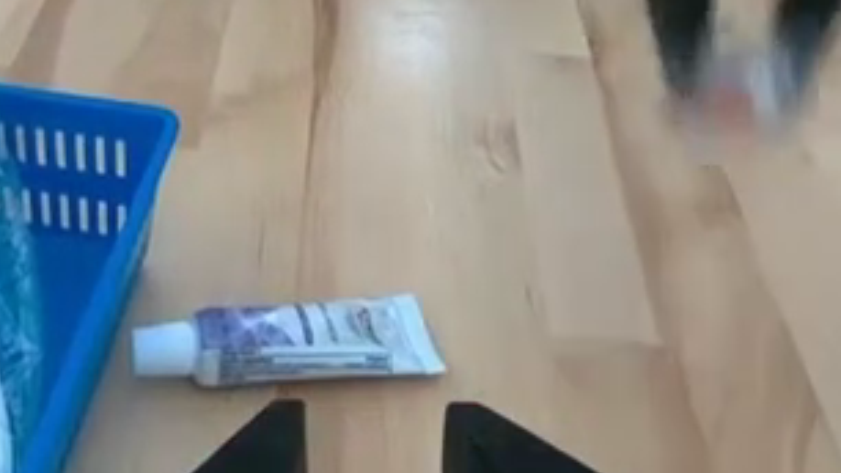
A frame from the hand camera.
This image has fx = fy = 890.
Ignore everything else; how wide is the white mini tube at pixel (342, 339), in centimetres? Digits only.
2.4
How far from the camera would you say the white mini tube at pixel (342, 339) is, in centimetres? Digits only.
28.9
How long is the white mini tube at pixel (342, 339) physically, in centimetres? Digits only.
9.8
